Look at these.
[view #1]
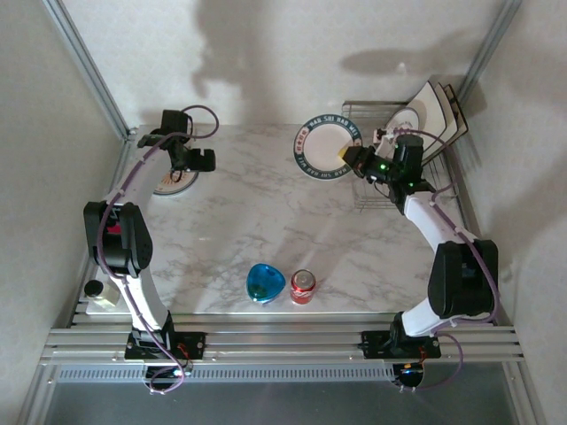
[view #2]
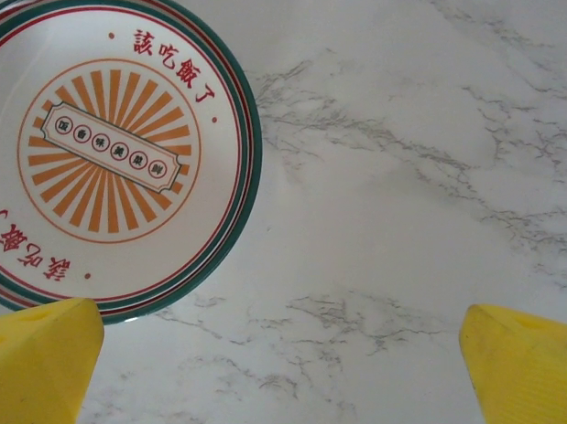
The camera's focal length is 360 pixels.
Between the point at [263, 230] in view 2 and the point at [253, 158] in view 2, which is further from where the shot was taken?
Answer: the point at [263, 230] in view 2
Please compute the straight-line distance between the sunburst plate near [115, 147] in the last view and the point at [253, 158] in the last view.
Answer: 86 millimetres
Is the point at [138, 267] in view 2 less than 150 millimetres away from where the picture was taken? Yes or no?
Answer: no
